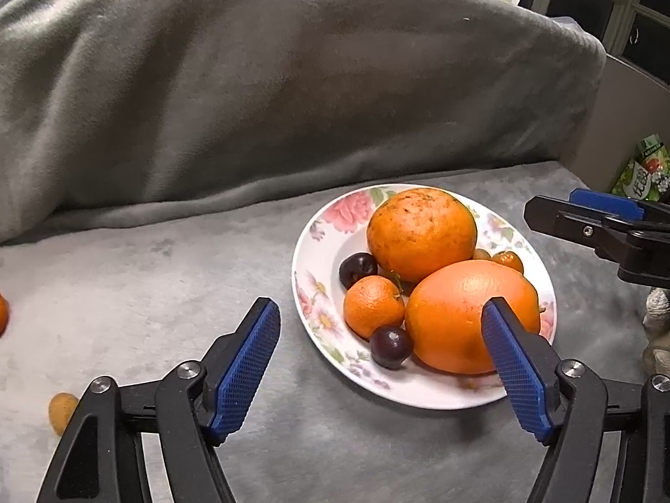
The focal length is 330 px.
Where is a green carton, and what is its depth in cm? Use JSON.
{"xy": [645, 174], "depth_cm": 57.7}
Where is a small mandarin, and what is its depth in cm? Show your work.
Position in the image: (374, 306)
Opposite edges: (344, 319), (400, 292)
Size in pixels = sqrt((400 - 344)^2 + (319 - 292)^2) = 62 px
Real size: about 3.6 cm
Distance = focal length * real size / size in pixels = 330 * 3.6 / 62 = 19.2 cm
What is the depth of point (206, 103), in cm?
20.6
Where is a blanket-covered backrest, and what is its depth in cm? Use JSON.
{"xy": [257, 81], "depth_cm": 20.8}
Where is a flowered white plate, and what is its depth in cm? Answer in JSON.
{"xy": [322, 227], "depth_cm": 22.5}
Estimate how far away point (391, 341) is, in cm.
16.2
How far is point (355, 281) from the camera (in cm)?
20.8
